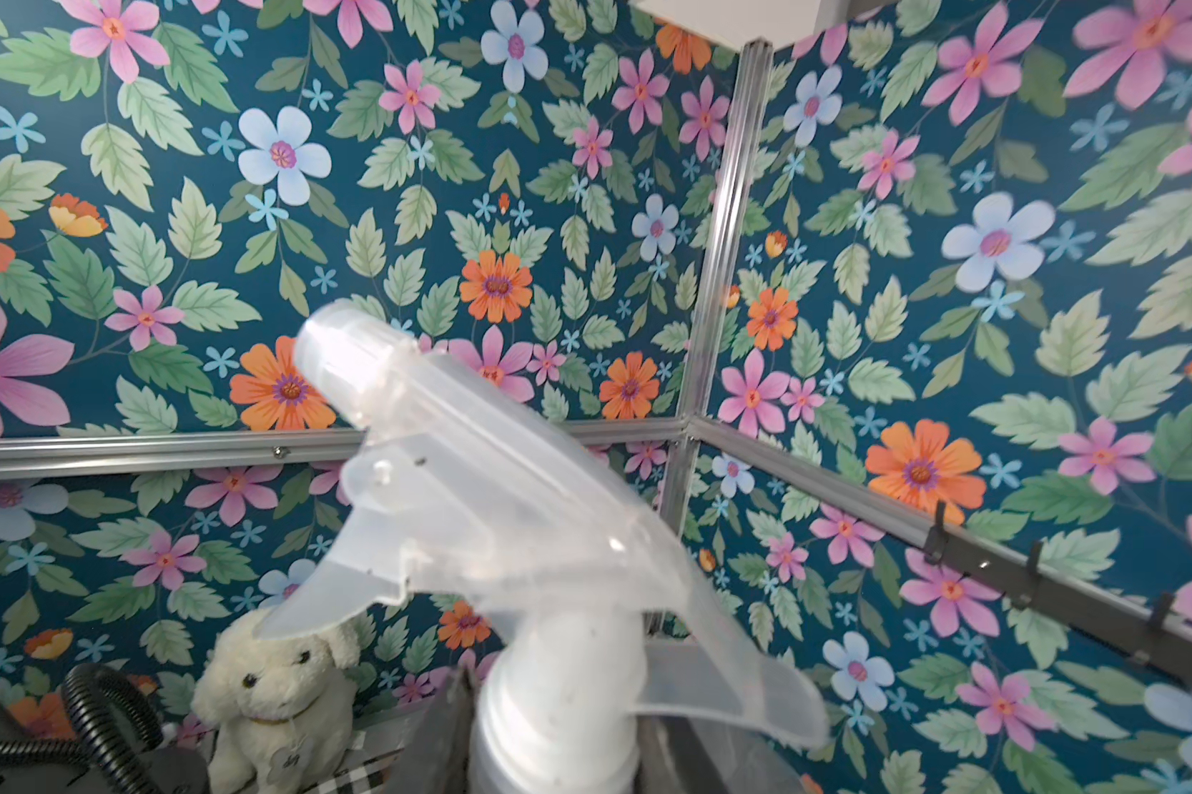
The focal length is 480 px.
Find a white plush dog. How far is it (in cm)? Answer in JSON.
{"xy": [274, 689], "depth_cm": 51.0}
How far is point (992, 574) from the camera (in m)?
0.469
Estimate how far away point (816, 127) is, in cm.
64.0
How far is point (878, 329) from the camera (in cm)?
57.9
